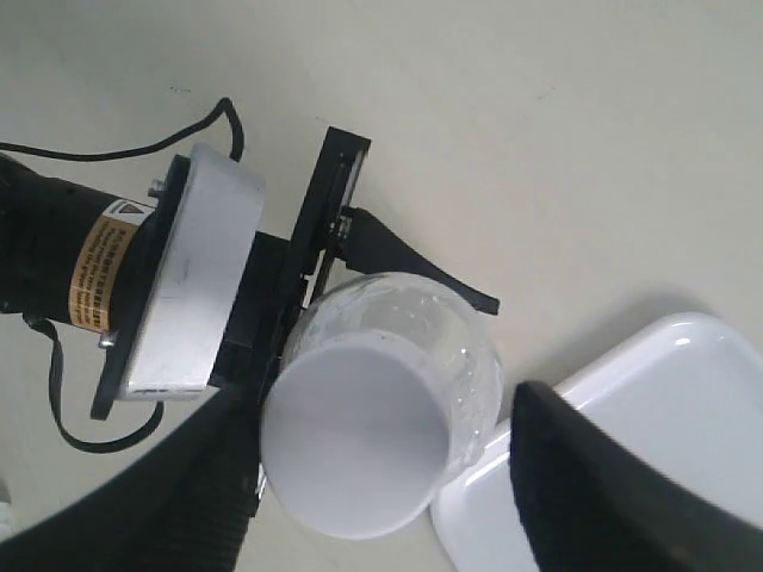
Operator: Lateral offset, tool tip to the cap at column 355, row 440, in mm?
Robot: 6 mm to the left
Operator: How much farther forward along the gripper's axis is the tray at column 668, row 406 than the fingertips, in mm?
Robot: 174 mm
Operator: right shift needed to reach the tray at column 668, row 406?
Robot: yes
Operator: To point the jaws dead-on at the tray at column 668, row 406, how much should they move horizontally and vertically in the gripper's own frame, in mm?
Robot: 158 mm to the right and 114 mm down
